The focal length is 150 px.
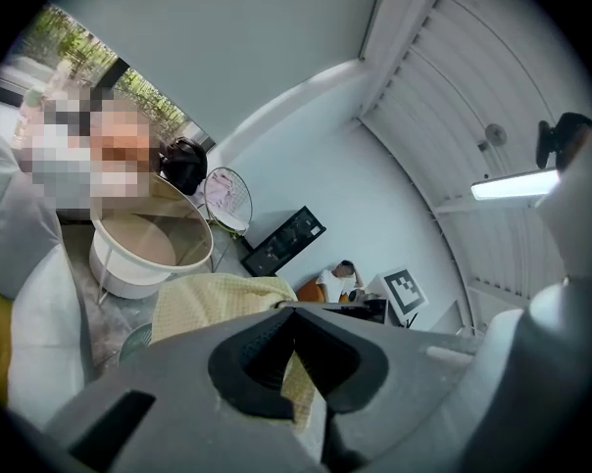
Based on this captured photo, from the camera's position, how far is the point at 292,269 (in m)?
2.042

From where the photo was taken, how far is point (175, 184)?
29.36 inches

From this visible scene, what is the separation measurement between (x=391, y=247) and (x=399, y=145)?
1.581m

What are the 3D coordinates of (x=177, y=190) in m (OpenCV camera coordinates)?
(-0.699, -0.273, 0.716)

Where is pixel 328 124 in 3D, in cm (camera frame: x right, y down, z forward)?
(43.2, -143.6, 162.3)

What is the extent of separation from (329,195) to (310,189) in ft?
0.935

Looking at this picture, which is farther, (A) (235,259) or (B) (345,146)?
(B) (345,146)

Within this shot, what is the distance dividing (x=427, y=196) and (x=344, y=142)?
5.269 feet

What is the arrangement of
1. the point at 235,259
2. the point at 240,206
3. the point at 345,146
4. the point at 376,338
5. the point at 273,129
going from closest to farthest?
the point at 376,338
the point at 273,129
the point at 240,206
the point at 235,259
the point at 345,146

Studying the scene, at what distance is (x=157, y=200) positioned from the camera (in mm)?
696

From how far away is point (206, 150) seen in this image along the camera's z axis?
1.003 m

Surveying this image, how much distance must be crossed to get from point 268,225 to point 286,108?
1435 mm

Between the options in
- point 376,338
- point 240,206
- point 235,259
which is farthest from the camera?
point 235,259

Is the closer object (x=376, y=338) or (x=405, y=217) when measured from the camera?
(x=376, y=338)

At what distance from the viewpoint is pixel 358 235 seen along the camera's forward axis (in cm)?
201.8

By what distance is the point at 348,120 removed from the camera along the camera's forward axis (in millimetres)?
1891

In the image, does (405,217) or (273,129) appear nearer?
(273,129)

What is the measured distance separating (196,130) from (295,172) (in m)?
1.339

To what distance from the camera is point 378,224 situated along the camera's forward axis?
2009 mm

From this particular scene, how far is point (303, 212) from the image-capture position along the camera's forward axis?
167.9 centimetres

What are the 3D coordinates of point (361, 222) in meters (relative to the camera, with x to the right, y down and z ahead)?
(0.924, -0.193, 2.011)

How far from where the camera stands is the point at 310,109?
1093mm

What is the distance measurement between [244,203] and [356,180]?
5.207 ft
